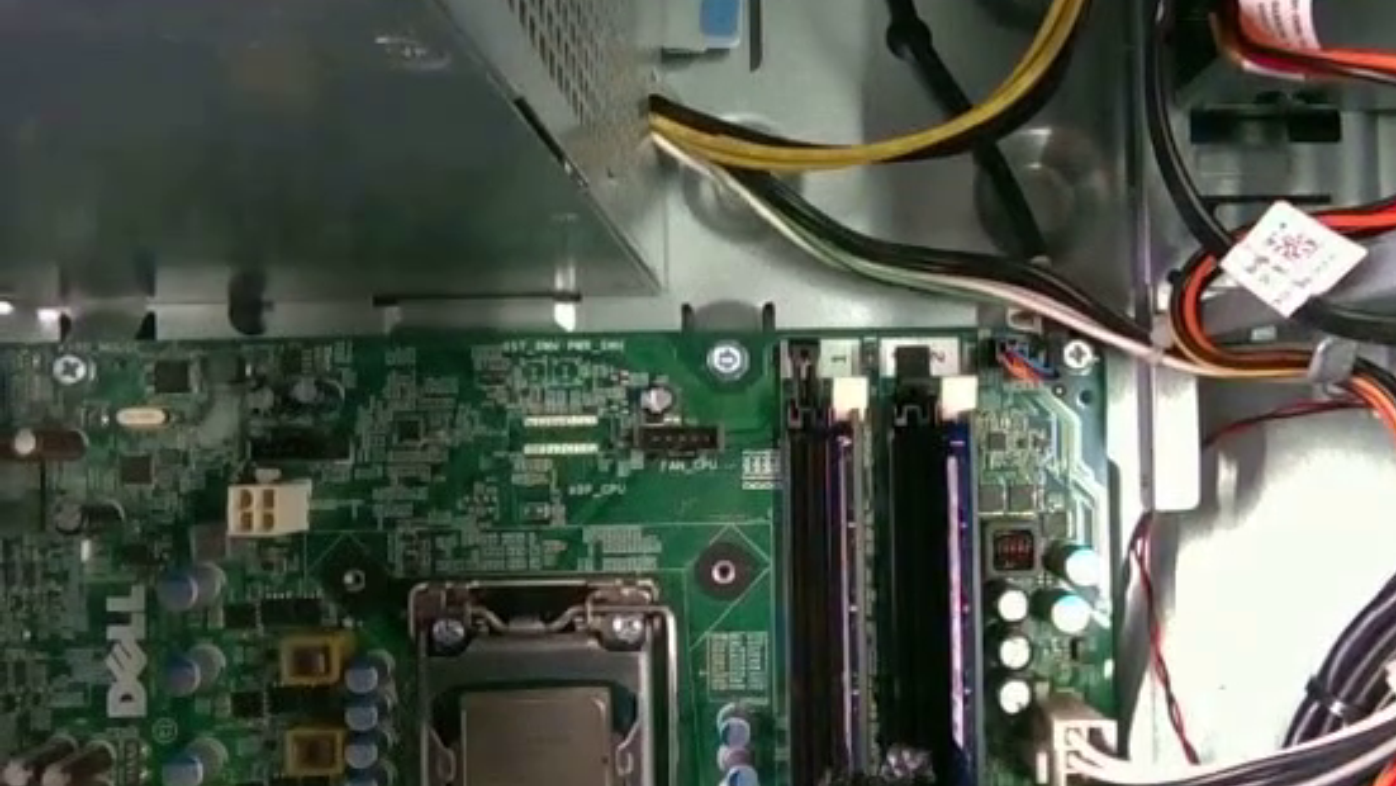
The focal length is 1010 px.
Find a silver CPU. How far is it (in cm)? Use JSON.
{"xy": [535, 777], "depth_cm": 19.8}
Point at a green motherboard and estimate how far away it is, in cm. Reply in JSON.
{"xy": [634, 561], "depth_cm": 20.6}
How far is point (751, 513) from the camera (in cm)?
20.7
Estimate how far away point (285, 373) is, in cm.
20.4
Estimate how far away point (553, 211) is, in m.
0.137
